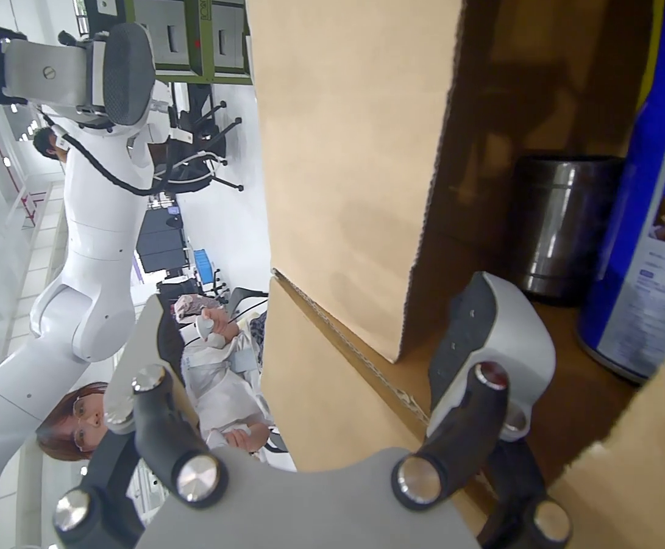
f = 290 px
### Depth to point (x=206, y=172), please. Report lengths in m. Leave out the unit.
2.34

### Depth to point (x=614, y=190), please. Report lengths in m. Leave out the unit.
0.12

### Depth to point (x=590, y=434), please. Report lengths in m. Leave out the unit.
0.10

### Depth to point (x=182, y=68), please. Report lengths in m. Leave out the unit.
1.31

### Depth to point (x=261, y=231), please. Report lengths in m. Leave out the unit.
2.37

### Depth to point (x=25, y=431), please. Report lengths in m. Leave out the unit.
0.34

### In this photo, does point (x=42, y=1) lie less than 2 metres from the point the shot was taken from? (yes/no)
no

